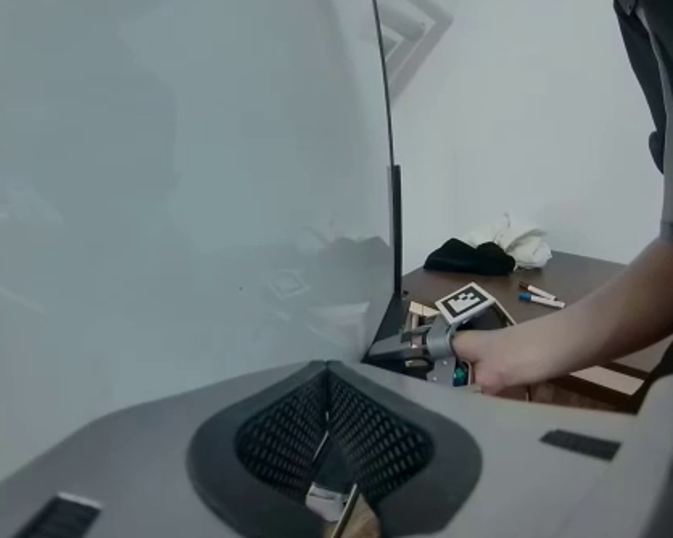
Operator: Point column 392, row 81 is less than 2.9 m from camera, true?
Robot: Yes
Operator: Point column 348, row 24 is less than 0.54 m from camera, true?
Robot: Yes
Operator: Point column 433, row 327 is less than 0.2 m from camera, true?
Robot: No
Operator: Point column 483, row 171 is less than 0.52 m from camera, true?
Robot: No
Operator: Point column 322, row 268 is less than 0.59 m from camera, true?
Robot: Yes
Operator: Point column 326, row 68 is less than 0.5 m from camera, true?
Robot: Yes
